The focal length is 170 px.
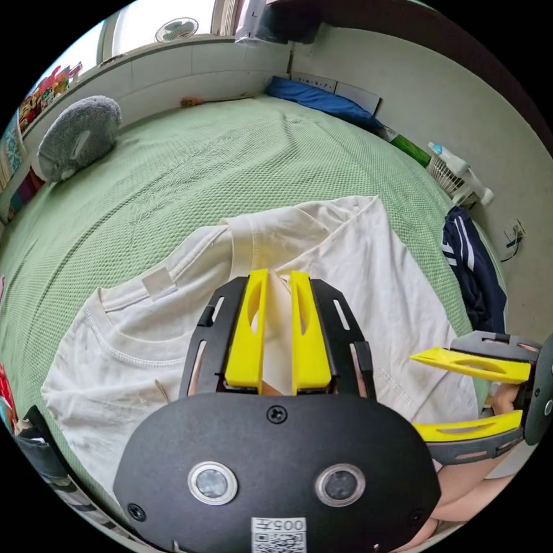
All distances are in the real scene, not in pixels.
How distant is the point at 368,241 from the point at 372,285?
0.074 meters

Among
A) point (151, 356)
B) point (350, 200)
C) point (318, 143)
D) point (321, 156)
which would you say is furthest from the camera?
point (318, 143)

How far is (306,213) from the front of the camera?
239mm

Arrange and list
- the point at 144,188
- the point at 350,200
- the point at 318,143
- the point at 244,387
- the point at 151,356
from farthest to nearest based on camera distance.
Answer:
the point at 318,143 > the point at 144,188 > the point at 350,200 > the point at 151,356 > the point at 244,387

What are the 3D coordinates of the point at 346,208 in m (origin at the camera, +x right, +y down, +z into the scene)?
(0.118, -0.116, 0.274)

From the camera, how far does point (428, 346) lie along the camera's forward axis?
0.607ft

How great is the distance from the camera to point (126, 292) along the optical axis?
18.1 centimetres

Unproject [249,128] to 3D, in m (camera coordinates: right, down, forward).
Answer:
(-0.095, -0.514, 0.482)

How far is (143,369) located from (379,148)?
0.947 m

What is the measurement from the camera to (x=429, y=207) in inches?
15.09

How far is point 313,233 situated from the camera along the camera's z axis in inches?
9.46

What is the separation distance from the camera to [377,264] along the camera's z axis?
0.766 feet

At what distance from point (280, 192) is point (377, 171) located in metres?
0.367

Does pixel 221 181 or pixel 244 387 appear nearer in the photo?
pixel 244 387

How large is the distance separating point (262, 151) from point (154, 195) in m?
0.290

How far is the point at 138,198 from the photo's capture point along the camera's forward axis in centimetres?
29.9

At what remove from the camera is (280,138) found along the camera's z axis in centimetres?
44.2

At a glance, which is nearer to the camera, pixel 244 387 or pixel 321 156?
pixel 244 387

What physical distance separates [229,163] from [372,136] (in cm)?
77.8

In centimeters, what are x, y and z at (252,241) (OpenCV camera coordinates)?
(-2.9, -4.4, 21.4)

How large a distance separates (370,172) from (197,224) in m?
0.468

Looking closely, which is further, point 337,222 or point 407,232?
point 407,232

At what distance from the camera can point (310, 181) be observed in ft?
1.073
